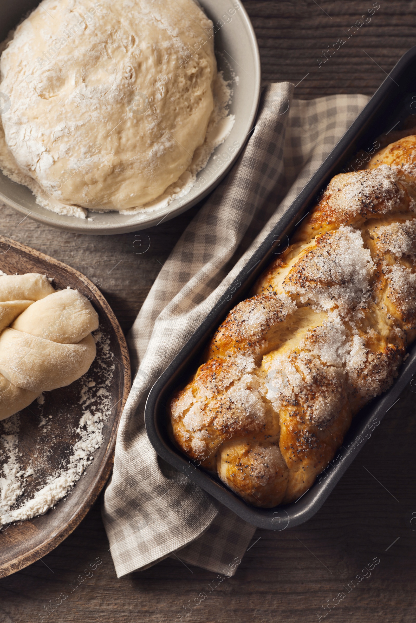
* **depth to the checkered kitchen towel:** 34.2 centimetres
